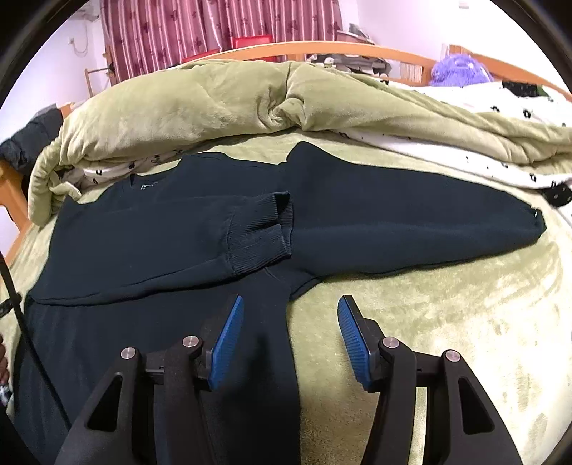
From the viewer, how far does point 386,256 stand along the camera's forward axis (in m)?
0.188

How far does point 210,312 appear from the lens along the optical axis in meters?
0.172

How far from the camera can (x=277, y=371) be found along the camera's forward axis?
0.438ft

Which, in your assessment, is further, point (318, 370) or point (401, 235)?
point (401, 235)

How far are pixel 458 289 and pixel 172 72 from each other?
0.705m

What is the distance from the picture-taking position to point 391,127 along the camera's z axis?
335 millimetres

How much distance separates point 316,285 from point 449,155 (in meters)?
0.372

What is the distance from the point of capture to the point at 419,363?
6.0 cm

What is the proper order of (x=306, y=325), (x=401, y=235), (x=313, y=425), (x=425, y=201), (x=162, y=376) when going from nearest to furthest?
(x=162, y=376) → (x=313, y=425) → (x=306, y=325) → (x=401, y=235) → (x=425, y=201)

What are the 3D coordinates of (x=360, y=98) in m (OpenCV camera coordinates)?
(0.133, -0.276, 0.338)

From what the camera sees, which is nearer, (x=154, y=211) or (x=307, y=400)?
(x=307, y=400)

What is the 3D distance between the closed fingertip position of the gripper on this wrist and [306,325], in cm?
4.7

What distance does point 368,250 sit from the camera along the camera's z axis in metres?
0.193

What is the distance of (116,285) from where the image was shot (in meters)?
0.199

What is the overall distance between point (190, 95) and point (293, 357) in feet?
1.688

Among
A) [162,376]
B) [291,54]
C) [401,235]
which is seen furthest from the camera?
[291,54]

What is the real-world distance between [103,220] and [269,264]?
1.167ft

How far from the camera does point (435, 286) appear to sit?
0.172m

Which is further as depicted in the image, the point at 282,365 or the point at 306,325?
the point at 306,325

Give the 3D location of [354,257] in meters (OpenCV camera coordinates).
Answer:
(0.057, 0.012, 0.190)

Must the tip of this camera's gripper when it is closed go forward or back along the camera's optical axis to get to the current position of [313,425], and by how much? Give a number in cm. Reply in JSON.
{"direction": "back", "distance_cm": 1.9}

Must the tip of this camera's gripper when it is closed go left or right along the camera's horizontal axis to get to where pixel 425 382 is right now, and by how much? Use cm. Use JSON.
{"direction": "right", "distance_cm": 4.6}

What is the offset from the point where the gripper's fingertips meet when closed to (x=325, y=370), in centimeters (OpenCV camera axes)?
(2.4, 5.3, 0.9)

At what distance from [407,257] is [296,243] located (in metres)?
0.106

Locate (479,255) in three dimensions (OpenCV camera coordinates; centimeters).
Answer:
(21.2, 1.3, 18.1)

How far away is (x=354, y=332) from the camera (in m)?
0.081

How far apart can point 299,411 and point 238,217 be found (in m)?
0.197
